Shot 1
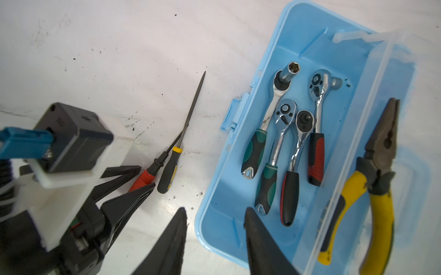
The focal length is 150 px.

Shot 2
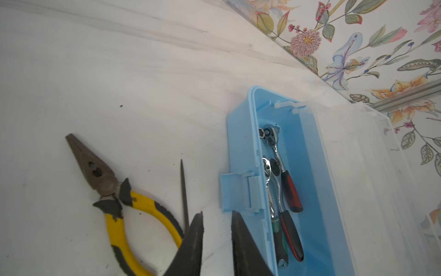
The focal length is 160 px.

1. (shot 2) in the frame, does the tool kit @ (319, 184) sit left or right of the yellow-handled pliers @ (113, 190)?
right
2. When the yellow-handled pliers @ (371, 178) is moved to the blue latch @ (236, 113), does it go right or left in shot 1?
left
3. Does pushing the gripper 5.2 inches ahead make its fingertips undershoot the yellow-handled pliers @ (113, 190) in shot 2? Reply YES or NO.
NO
